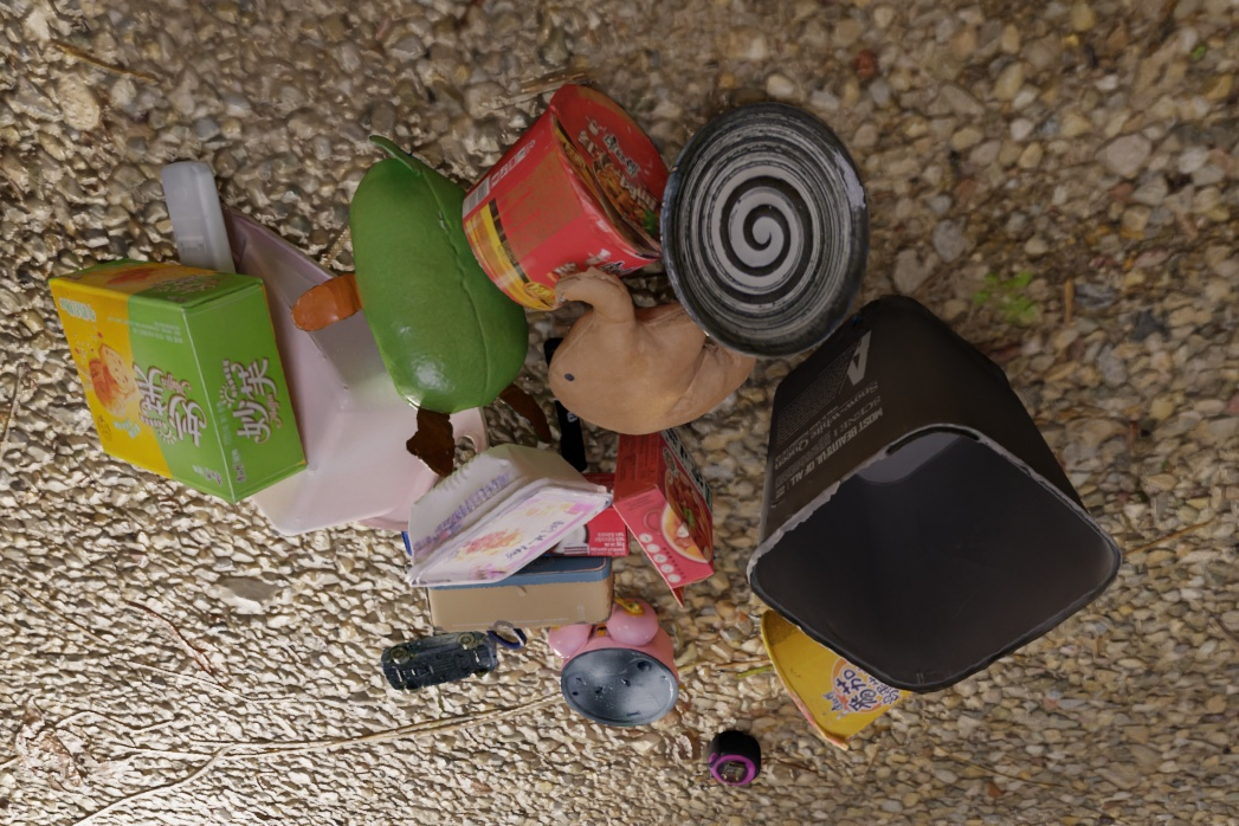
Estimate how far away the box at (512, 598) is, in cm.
99.2
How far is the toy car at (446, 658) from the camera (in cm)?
111.7
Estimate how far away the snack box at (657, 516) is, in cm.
91.7
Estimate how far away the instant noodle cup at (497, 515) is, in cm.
86.4
